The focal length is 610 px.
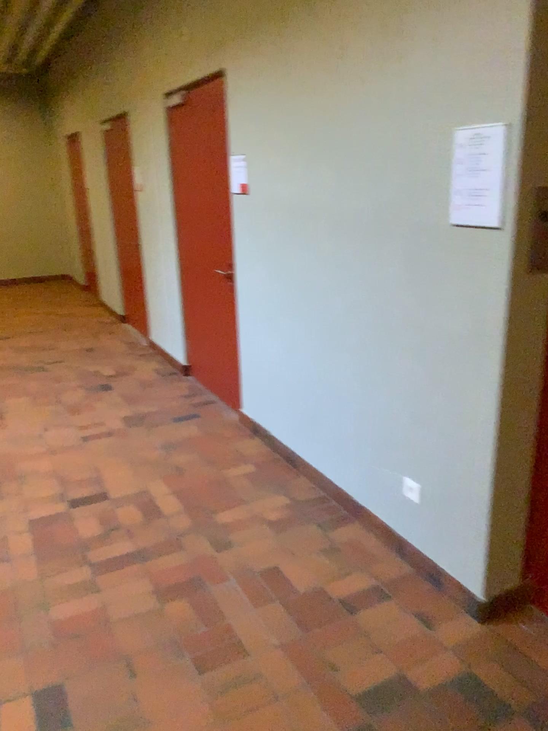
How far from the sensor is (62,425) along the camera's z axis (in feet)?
13.4

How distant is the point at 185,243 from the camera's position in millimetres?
4312

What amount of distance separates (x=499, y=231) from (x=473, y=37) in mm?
583

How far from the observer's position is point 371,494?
2.83m

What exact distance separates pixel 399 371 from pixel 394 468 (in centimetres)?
45

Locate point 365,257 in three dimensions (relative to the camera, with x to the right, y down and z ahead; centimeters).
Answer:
(39, -42, 254)

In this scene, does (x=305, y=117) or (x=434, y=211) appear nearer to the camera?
(x=434, y=211)

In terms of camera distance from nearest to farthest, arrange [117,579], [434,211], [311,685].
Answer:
[311,685] → [434,211] → [117,579]

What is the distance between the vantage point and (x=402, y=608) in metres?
2.30

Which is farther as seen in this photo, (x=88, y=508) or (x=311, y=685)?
(x=88, y=508)

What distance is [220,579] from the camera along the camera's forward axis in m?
2.49

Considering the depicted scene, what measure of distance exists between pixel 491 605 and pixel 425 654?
0.32m

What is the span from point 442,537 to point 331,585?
0.48 metres

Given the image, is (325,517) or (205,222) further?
(205,222)

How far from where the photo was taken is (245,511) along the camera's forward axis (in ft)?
9.81

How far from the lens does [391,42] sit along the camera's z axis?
2109mm

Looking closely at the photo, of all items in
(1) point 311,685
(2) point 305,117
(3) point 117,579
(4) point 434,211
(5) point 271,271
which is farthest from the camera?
(5) point 271,271

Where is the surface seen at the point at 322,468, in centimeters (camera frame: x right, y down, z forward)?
(27, 60, 326)

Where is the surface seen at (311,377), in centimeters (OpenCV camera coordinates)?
(20, 10, 315)

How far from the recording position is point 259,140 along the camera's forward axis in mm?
3248

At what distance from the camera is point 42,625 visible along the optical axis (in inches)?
89.1

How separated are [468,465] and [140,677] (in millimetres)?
1339

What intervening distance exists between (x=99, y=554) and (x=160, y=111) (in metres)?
3.28
